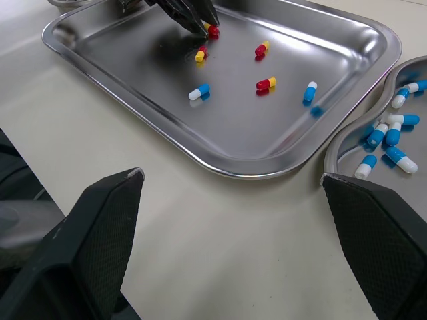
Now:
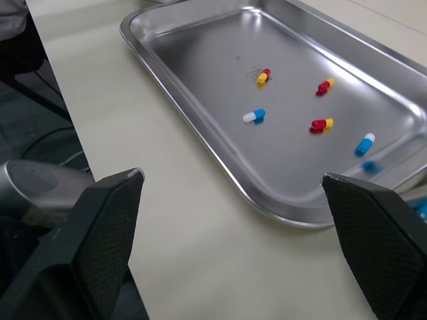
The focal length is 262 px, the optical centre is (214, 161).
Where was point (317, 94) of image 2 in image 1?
[256, 59]
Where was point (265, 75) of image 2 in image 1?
[202, 53]
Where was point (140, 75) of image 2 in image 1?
[76, 81]
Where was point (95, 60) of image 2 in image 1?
[25, 77]
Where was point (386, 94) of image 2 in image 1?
[319, 45]
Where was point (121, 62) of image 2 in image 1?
[53, 73]
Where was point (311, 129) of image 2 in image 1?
[257, 92]
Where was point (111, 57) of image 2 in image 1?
[41, 70]
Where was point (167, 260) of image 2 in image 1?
[142, 249]
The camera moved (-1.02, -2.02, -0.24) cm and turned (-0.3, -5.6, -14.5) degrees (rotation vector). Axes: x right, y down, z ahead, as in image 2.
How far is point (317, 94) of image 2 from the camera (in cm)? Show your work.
Same point in image 1: (256, 59)
Lens distortion: small
Without the rotation = (256, 59) rotated by (0.3, 5.6, 14.5) degrees = (308, 72)
Parallax in y = 72 - 94 = -22 px
Pixels from centre = 72 - 161 = -89 px
Depth = (focal length · move down - pixels from centre · move ahead) / parallax = (262 · (-2.02) - (-89) · (-0.24)) / (-22) = (-529.24 - 21.36) / (-22) = -550.6 / (-22) = 25.0 cm
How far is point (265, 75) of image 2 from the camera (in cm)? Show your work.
Same point in image 1: (202, 53)
Lens distortion: small
Without the rotation = (202, 53) rotated by (0.3, 5.6, 14.5) degrees = (255, 54)
Parallax in y = 54 - 75 = -21 px
Pixels from centre = 54 - 161 = -107 px
Depth = (focal length · move down - pixels from centre · move ahead) / parallax = (262 · (-2.02) - (-107) · (-0.24)) / (-21) = (-529.24 - 25.68) / (-21) = -554.92 / (-21) = 26.4 cm
